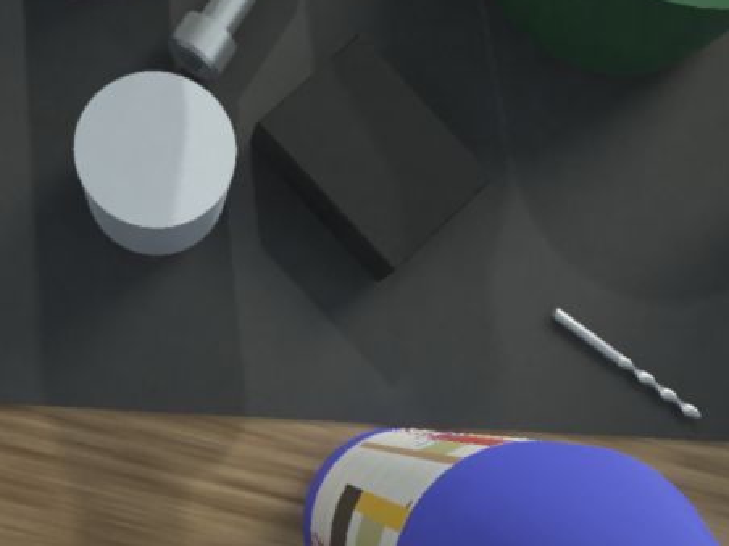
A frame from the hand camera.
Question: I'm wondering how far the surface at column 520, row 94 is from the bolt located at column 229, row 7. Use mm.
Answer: The bolt located at column 229, row 7 and the surface at column 520, row 94 sit about 101 millimetres from each other.

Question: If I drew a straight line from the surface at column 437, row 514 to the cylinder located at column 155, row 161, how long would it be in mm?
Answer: The direct distance between the surface at column 437, row 514 and the cylinder located at column 155, row 161 works out to 121 millimetres.

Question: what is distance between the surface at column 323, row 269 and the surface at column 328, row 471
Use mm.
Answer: The segment joining the surface at column 323, row 269 and the surface at column 328, row 471 has a length of 63 millimetres.

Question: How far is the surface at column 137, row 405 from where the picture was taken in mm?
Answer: The surface at column 137, row 405 lies at roughly 245 millimetres from the camera.

